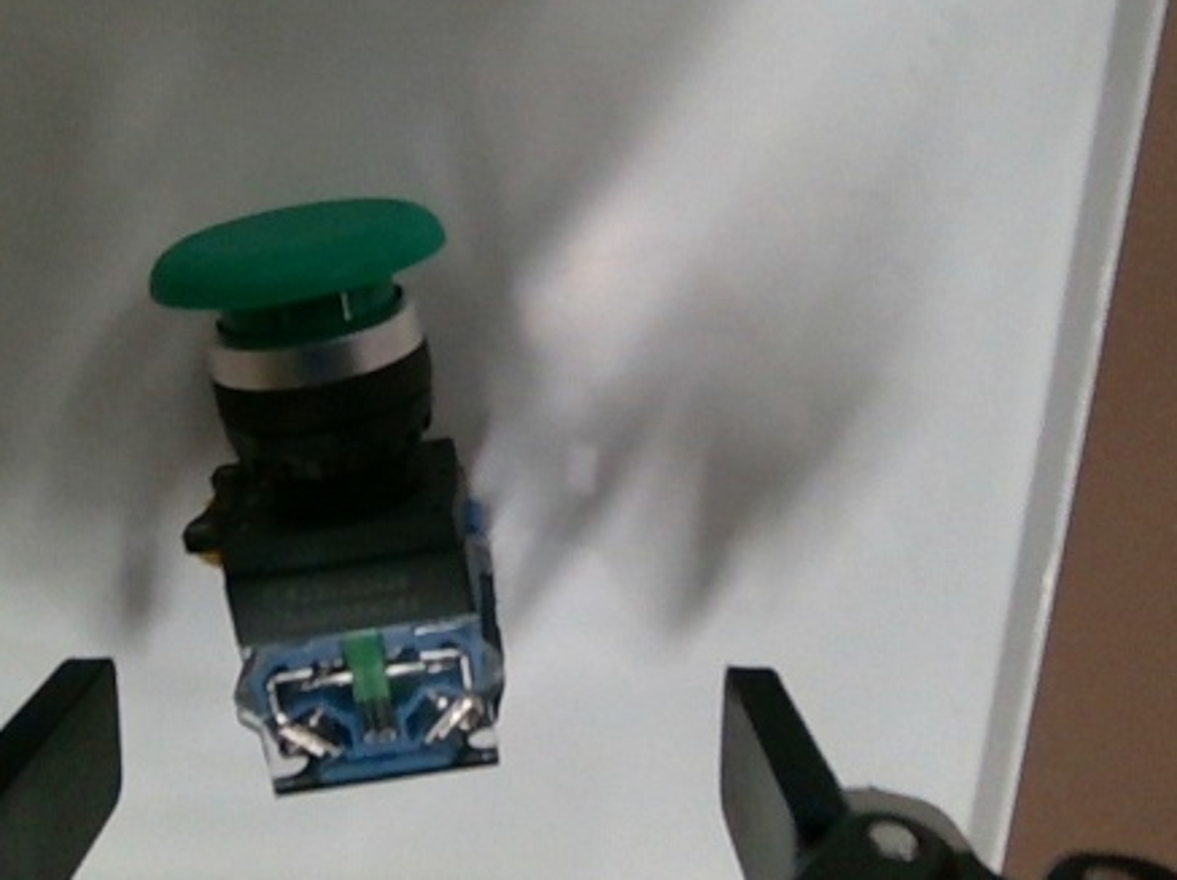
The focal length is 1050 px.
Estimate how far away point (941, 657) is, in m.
0.181
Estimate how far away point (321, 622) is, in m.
0.139
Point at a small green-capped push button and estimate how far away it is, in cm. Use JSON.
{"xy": [286, 275], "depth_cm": 12.9}
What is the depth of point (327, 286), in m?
0.129
